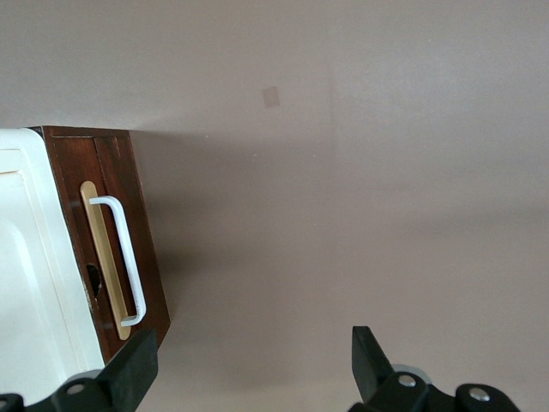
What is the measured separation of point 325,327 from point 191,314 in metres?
0.24

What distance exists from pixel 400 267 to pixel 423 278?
4.8cm

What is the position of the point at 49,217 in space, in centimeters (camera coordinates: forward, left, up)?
(32.3, 22.3, -0.7)

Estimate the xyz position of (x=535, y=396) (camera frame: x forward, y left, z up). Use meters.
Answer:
(0.650, -0.504, -0.361)

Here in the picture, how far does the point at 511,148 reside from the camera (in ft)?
1.76

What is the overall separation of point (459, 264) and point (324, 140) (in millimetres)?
325

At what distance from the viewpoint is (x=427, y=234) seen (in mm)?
568

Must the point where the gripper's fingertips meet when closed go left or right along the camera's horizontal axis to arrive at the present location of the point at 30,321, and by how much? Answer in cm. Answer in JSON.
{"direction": "left", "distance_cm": 20.1}

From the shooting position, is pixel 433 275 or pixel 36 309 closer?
pixel 36 309

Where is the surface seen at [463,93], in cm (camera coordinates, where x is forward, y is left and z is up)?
(51.5, -29.0, 18.2)

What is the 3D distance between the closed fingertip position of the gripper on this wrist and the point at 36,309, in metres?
0.24

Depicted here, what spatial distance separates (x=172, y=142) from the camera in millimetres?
527

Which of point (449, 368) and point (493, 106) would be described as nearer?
point (493, 106)

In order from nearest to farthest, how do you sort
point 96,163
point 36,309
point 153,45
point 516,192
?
point 36,309
point 96,163
point 153,45
point 516,192

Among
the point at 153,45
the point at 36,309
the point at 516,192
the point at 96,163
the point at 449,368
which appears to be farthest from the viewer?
the point at 449,368

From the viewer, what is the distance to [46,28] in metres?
0.49

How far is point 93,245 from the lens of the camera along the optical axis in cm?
39.0

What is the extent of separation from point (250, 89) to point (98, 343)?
0.40 meters

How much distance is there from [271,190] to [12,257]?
1.155 ft

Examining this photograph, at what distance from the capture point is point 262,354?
0.62 meters

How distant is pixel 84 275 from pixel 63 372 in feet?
0.31

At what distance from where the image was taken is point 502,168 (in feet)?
1.78

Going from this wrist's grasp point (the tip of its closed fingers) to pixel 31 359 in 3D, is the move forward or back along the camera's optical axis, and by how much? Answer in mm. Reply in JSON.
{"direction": "forward", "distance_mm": 118}

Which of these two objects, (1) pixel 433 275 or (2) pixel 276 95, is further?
(1) pixel 433 275

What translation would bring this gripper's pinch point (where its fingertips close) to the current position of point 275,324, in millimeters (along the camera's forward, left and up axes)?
(441, -10, -154)

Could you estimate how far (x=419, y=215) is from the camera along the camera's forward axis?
560 millimetres

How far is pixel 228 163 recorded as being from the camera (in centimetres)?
53.6
